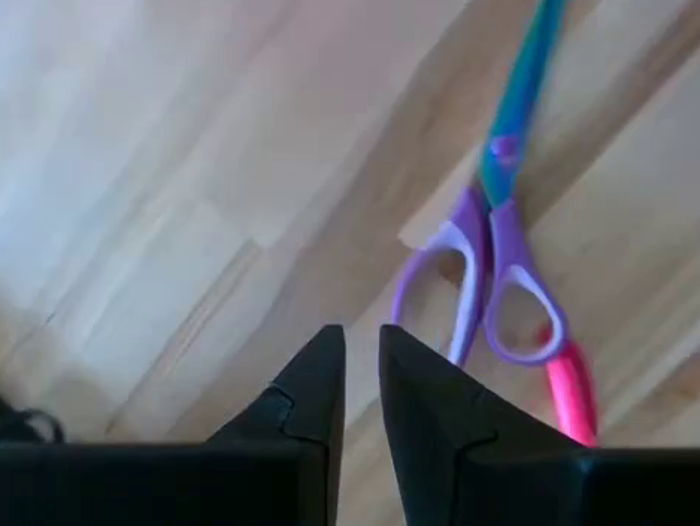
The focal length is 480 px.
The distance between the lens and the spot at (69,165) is 25.6cm.
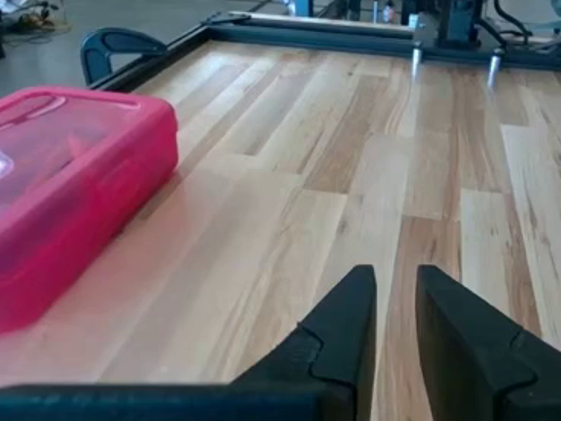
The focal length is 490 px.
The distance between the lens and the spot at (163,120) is 38.8cm.
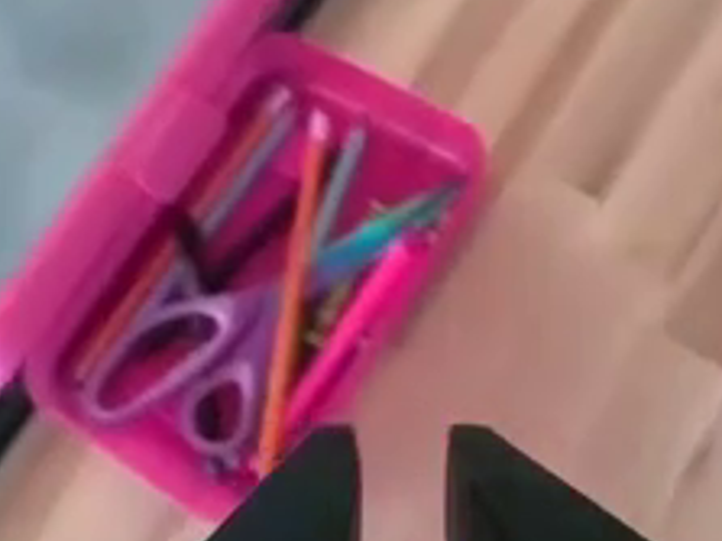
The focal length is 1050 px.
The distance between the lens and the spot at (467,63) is 54.8cm.
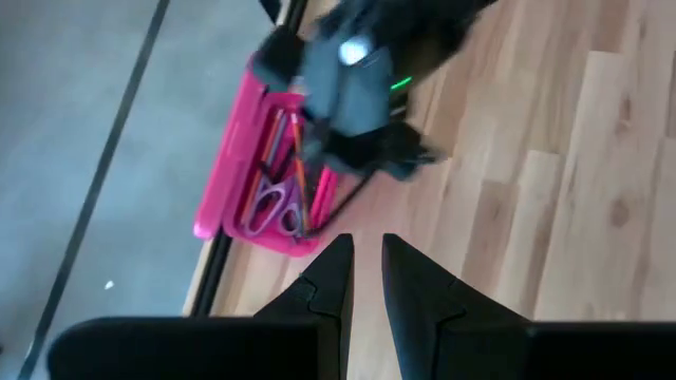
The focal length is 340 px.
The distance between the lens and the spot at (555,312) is 39.1cm.
